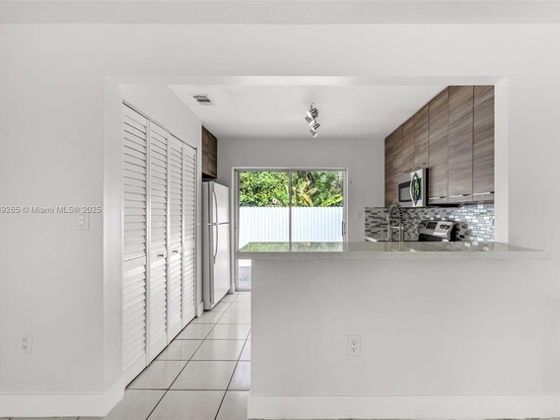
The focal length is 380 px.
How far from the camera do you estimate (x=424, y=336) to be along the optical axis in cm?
217

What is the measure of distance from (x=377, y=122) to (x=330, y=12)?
2.76 metres

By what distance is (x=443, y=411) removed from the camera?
2.15 m

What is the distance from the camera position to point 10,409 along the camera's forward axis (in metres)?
2.20

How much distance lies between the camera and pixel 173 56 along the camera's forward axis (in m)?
2.17

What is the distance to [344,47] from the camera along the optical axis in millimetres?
2130

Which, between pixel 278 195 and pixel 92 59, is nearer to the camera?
pixel 92 59

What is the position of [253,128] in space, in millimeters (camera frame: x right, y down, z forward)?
(-338, -1060, 4901)

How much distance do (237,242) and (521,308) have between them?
166 inches

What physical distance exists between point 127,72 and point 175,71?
0.28 meters

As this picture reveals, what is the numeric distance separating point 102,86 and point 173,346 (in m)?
2.30

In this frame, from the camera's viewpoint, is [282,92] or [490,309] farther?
[282,92]

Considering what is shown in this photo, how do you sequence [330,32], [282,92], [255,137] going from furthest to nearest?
[255,137] > [282,92] > [330,32]

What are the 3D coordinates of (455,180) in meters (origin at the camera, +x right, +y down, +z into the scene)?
(1.44, -0.24, 3.06)

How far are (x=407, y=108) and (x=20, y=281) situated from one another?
12.0 feet

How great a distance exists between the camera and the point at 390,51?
2117 millimetres

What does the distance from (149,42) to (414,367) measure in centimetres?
243

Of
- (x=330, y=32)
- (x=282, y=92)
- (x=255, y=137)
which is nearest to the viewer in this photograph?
(x=330, y=32)

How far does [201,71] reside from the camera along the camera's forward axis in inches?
85.2

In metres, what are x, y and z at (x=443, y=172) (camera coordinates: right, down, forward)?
(1.46, -0.34, 3.32)

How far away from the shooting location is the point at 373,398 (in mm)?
2172

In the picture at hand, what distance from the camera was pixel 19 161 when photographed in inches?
86.5

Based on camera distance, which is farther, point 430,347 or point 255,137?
point 255,137
